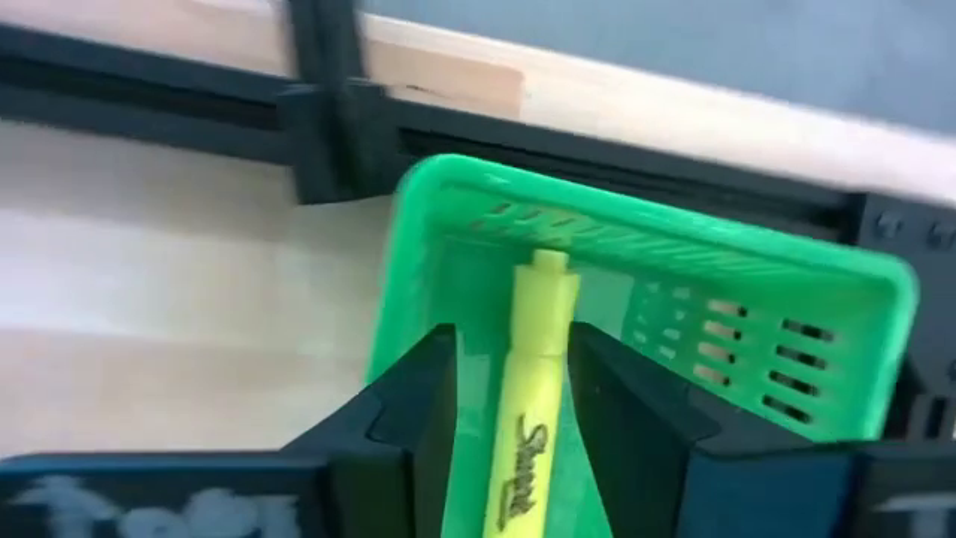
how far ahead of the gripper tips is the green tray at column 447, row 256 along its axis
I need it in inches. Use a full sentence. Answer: Projected onto the approach axis, the distance from the fingertips to the green tray at column 447, row 256 comes to 1.3 inches.
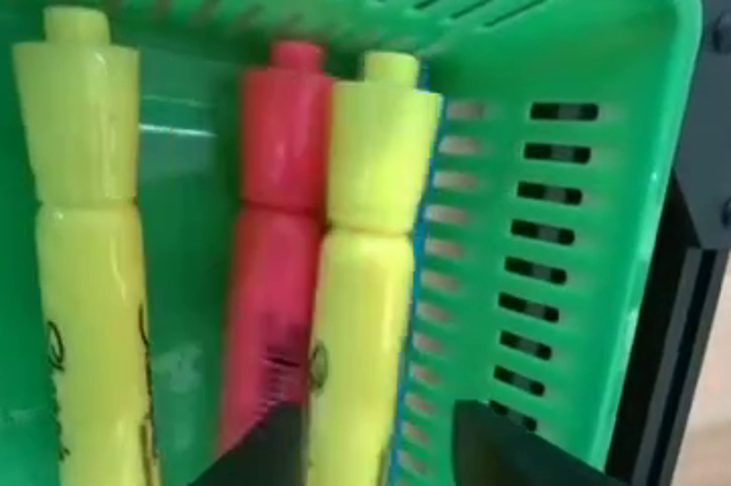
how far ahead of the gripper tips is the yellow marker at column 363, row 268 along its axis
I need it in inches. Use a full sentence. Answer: Projected onto the approach axis, the distance from the fingertips to the yellow marker at column 363, row 268 comes to 0.6 inches.
